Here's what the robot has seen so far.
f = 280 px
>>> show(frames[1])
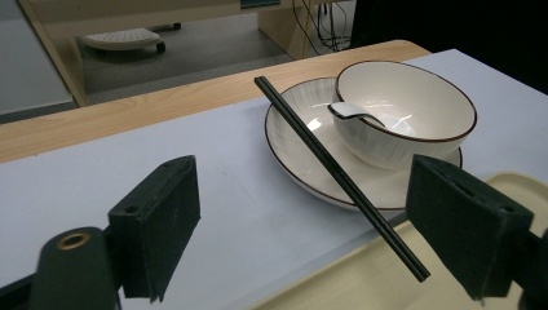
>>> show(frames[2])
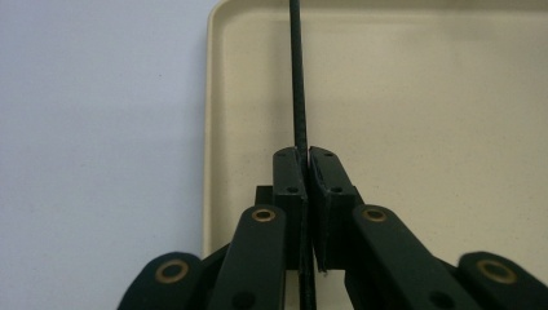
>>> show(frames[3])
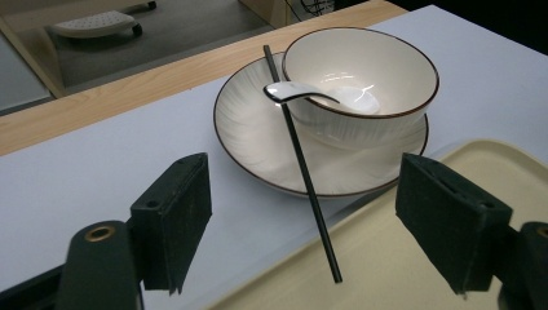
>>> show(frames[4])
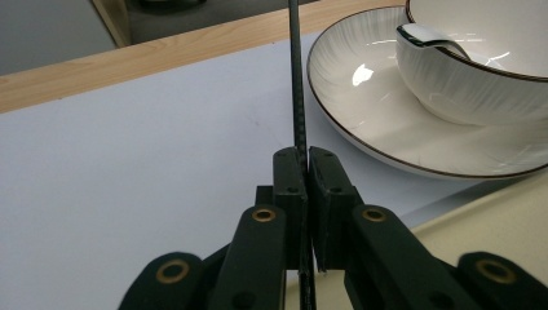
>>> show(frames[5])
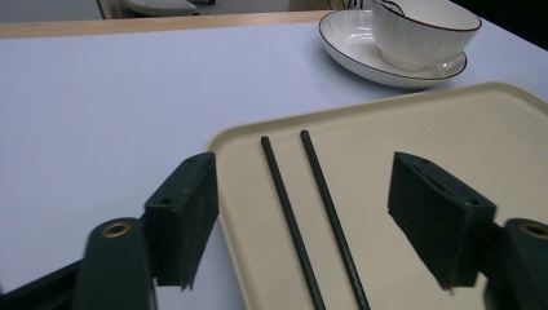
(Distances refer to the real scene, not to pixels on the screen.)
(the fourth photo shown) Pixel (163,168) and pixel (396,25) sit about 23.3 cm from each other.
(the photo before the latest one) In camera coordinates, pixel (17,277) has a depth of 15.9 cm.
